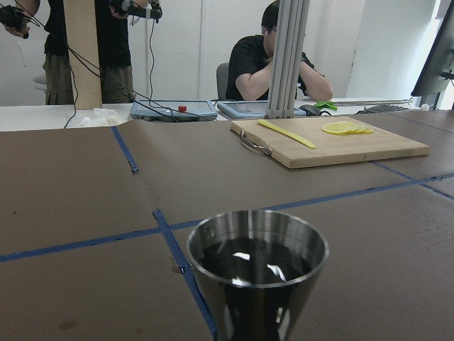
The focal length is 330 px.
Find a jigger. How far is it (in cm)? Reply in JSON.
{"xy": [257, 261], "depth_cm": 22.4}
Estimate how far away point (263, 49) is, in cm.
160.6
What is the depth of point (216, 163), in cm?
53.5
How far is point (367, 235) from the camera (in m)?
0.367
